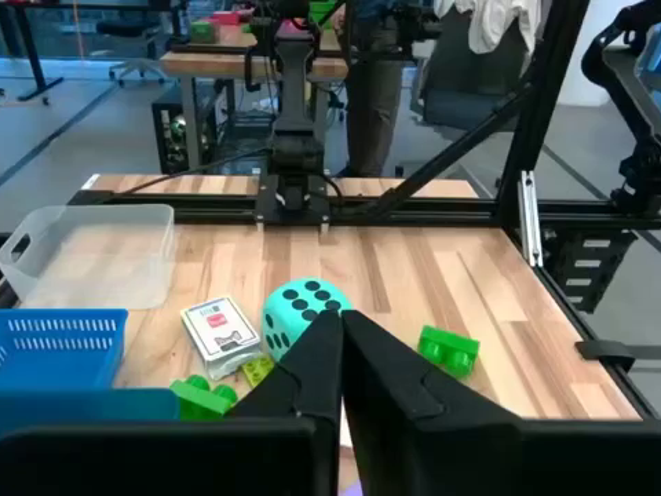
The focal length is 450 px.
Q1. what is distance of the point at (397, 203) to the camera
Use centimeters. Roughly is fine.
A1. ~75 centimeters.

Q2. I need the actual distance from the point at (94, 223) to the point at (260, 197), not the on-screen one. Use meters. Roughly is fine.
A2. ~0.27 meters.

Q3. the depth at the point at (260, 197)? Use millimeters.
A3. ~765 millimeters.

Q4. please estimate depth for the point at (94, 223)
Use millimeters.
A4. ~676 millimeters.

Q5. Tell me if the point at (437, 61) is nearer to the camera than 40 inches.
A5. No.

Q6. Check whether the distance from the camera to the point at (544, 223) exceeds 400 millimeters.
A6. Yes.

